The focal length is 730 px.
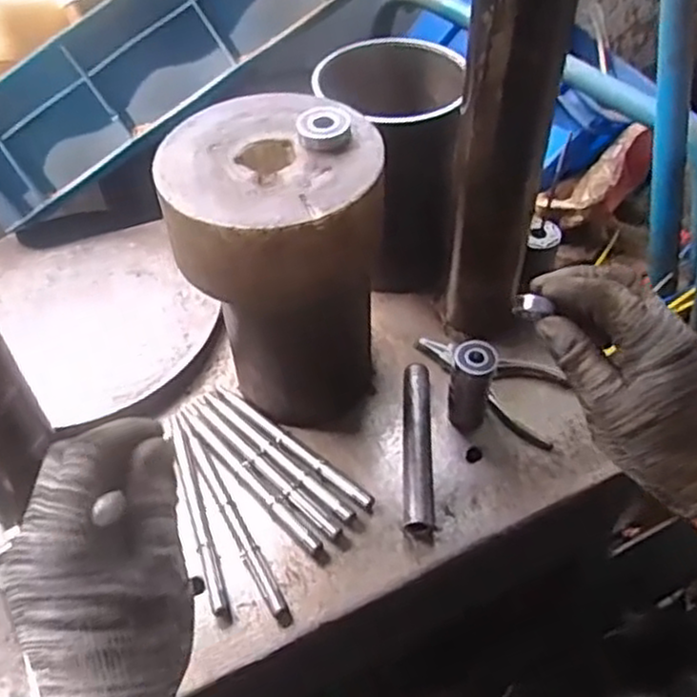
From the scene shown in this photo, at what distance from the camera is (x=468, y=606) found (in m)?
0.938

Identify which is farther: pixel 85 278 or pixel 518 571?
pixel 518 571

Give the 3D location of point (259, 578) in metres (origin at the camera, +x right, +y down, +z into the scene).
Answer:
(-0.060, 0.155, 0.504)

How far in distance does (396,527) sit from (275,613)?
0.105m

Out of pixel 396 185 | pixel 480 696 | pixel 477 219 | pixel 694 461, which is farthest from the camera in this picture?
pixel 480 696

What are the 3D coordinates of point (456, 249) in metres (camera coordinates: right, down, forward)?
(0.088, -0.081, 0.599)

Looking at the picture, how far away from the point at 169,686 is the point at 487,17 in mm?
408

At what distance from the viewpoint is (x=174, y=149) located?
0.473m

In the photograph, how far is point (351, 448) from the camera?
1.919 ft

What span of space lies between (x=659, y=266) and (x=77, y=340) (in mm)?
528

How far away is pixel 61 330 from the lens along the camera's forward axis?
0.633 m

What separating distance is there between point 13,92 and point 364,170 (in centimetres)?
38.9

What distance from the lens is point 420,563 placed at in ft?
1.696

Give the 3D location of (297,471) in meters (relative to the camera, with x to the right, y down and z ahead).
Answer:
(-0.039, 0.091, 0.553)

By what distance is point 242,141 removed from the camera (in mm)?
480

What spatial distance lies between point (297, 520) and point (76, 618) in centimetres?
22.6

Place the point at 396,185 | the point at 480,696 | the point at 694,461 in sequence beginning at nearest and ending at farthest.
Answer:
the point at 694,461, the point at 396,185, the point at 480,696

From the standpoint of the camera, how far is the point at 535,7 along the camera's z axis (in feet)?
1.422

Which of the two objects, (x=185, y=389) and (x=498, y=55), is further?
(x=185, y=389)

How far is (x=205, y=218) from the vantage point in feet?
1.380

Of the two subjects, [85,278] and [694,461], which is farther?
[85,278]

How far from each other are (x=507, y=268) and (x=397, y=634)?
51.8 centimetres

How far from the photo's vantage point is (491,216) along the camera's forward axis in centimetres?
56.4
